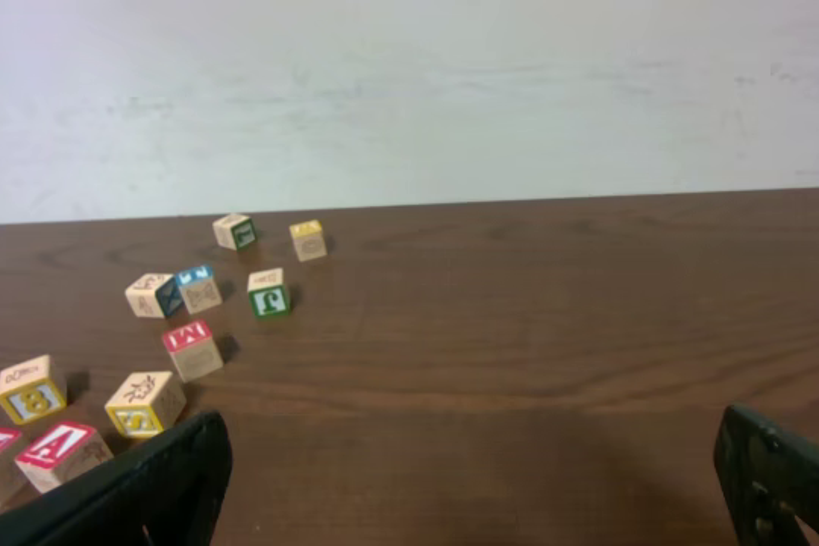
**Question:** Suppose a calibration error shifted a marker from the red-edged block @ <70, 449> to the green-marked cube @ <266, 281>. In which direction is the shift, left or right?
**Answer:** Right

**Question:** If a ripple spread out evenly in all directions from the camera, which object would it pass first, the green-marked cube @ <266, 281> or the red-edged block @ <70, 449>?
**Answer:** The red-edged block

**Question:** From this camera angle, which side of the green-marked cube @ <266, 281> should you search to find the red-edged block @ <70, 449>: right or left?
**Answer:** Left

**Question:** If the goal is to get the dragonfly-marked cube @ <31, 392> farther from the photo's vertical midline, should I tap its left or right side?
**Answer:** Right

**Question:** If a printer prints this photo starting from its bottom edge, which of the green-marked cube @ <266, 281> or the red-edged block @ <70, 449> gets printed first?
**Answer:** The red-edged block

